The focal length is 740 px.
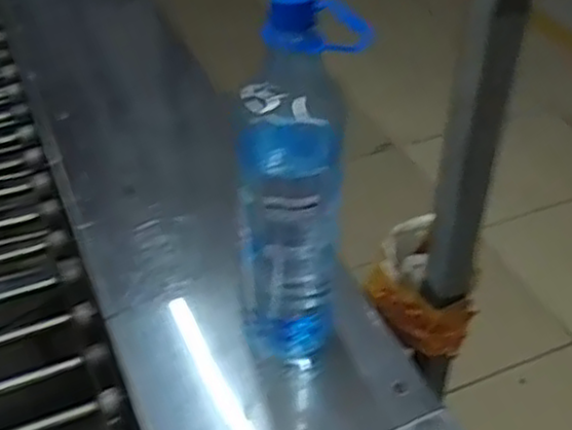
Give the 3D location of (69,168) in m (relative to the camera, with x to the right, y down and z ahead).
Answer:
(-0.247, -0.053, 0.851)

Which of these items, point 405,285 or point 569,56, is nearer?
point 405,285

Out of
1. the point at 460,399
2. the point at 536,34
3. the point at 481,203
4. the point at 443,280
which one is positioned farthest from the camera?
the point at 536,34

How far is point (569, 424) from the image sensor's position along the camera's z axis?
1.50 metres

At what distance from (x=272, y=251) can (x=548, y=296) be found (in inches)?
50.53

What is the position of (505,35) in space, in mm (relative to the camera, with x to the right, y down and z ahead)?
(145, -119, 490)

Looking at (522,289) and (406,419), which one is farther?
(522,289)

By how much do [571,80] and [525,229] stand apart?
0.89m

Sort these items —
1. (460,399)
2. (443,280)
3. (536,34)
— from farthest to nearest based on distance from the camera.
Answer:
(536,34)
(460,399)
(443,280)

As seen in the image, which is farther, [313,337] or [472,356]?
[472,356]

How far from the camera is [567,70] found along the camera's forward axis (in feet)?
7.88

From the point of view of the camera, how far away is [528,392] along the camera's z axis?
5.033 feet

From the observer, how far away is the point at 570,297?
1685 mm

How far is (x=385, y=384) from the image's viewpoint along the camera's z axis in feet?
2.04

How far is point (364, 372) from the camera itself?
0.63 m

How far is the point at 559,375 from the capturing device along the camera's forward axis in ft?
5.03

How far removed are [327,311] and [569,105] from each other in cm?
205.9

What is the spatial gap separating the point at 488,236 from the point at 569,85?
94.1 centimetres

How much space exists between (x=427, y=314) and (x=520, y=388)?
992 mm

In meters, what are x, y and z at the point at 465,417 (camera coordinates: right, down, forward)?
(0.388, 0.436, 1.585)

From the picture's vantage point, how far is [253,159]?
0.54m

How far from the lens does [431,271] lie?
25.37 inches

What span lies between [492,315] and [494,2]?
52.39 inches
